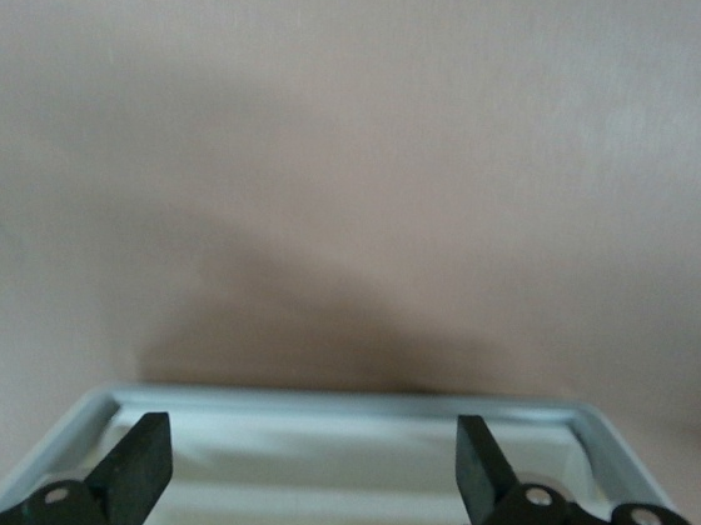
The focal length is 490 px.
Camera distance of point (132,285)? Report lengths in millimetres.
approximately 268 millimetres

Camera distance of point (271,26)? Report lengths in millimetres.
approximately 219 millimetres

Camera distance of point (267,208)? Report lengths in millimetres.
approximately 247 millimetres

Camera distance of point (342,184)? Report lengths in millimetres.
approximately 241 millimetres

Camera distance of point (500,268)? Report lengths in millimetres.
approximately 249 millimetres

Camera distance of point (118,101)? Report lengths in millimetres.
approximately 235 millimetres

